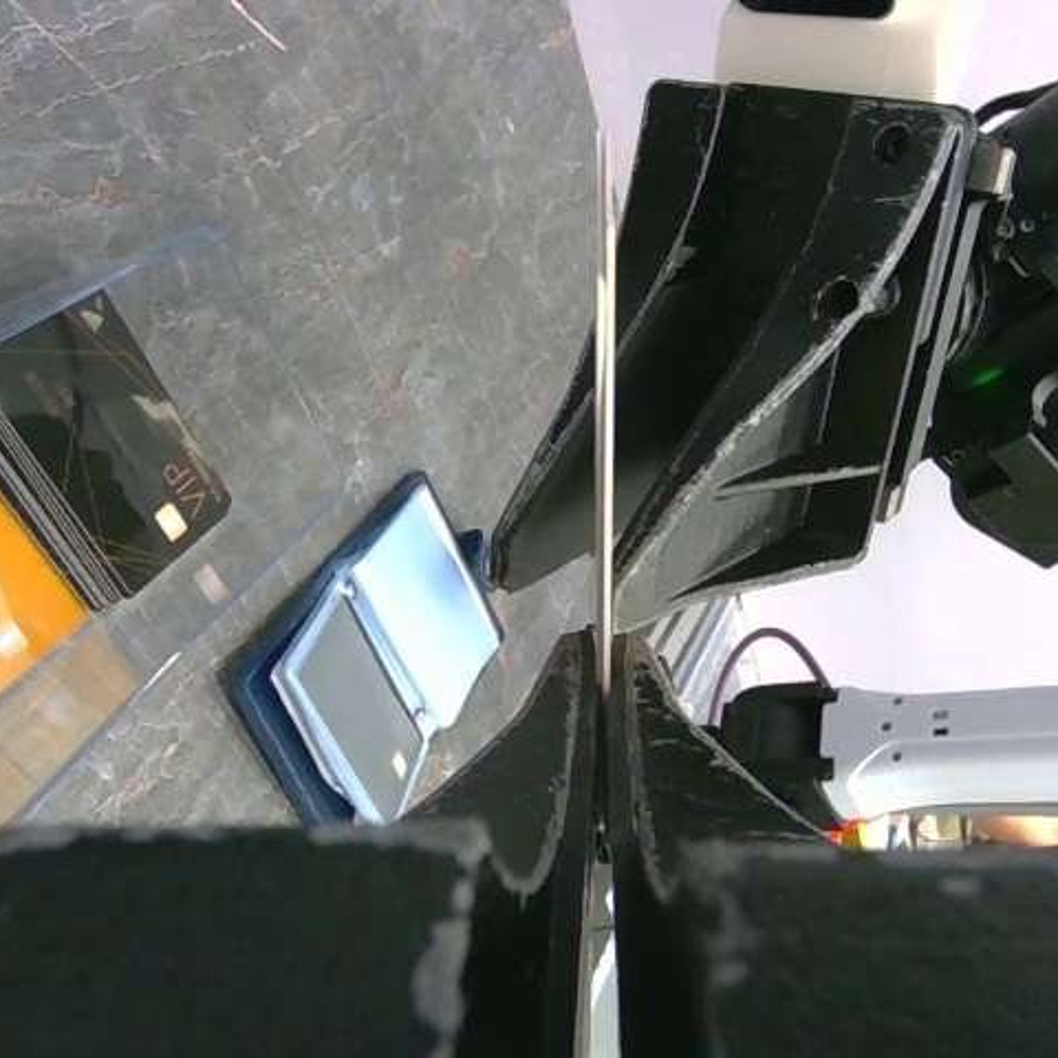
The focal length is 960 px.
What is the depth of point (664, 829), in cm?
7.5
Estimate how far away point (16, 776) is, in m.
0.28
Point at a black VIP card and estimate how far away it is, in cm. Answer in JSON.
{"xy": [67, 375], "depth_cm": 28.4}
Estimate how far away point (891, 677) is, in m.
0.87
